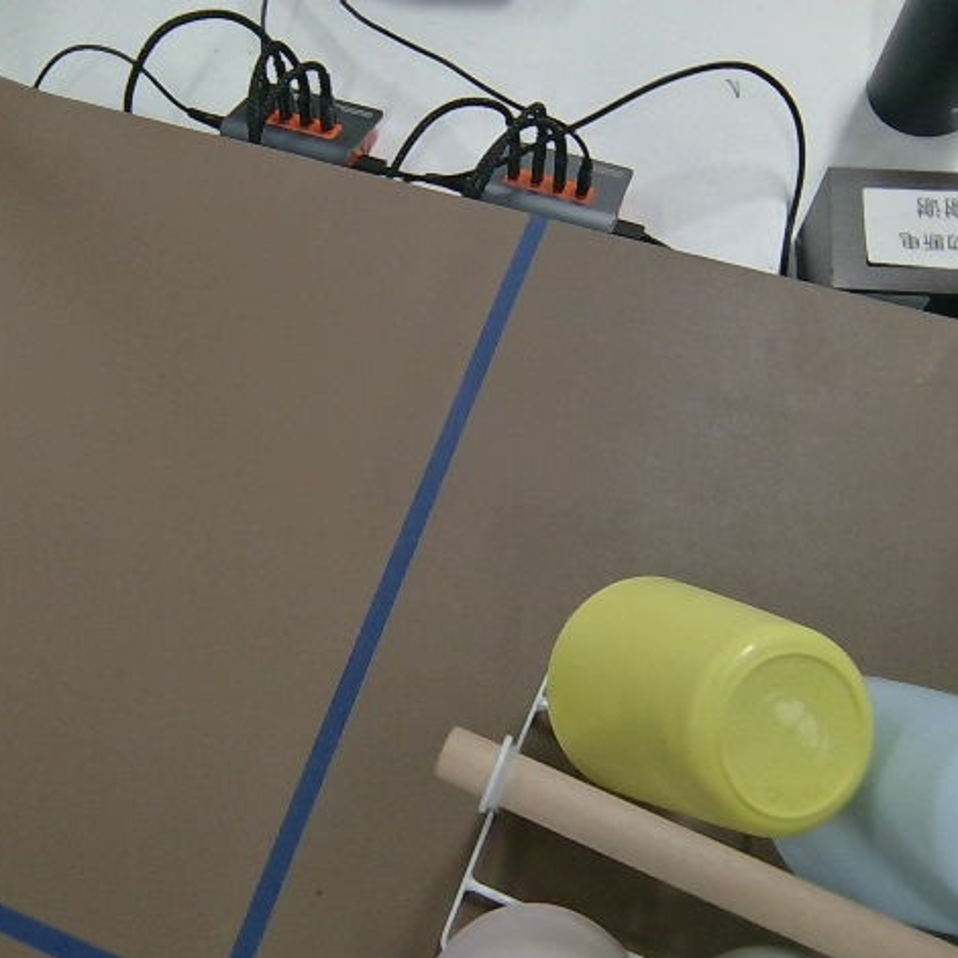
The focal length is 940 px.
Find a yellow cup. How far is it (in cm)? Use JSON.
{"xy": [708, 704], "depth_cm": 24.4}
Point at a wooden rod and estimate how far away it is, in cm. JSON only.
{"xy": [687, 867], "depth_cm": 22.2}
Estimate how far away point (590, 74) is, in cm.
64.9
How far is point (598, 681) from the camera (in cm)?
28.9
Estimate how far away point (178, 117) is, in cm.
66.3
